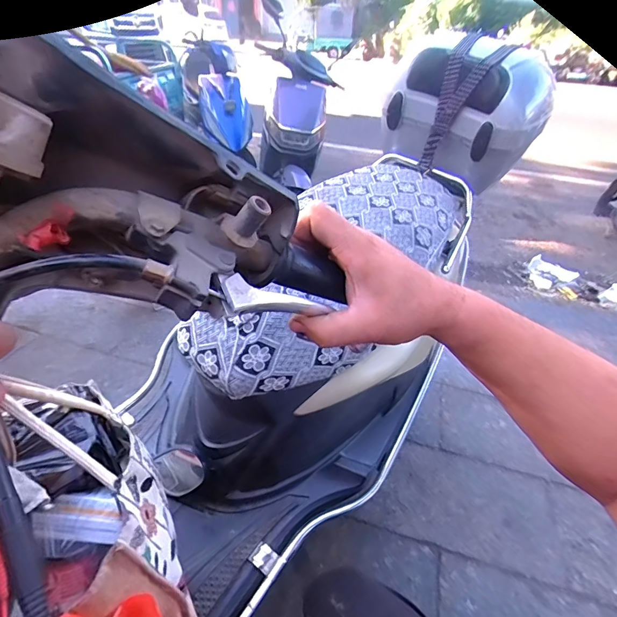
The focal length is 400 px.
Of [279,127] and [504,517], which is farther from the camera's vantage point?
[279,127]

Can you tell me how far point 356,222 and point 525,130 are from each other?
1.598 feet

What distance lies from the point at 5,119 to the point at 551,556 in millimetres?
1360

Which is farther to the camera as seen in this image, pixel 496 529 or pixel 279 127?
pixel 279 127

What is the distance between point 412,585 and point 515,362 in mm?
865

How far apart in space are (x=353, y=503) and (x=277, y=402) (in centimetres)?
26.8

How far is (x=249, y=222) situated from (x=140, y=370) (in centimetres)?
134.5

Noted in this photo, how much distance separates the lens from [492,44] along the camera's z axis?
2.780 ft

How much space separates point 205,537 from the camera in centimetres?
70.3

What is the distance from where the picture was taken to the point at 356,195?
83.6cm

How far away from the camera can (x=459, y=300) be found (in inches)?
12.43

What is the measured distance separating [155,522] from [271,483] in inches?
12.29

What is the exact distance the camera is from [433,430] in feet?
4.293

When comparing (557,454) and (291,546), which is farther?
(291,546)

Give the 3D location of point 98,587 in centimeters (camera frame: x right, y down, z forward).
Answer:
(-19.2, 25.6, 36.2)

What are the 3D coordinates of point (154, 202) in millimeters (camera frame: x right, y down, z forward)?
(-88, -60, 225)

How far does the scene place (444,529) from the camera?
1056 millimetres

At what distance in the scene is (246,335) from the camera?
0.566 metres

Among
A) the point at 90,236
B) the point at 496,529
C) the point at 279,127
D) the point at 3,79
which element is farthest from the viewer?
the point at 279,127

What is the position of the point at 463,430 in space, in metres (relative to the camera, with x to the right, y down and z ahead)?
(0.518, 0.410, 1.326)

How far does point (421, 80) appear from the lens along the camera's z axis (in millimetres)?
905

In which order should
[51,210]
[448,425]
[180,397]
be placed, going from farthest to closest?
1. [448,425]
2. [180,397]
3. [51,210]

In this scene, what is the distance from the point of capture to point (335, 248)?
0.300 m
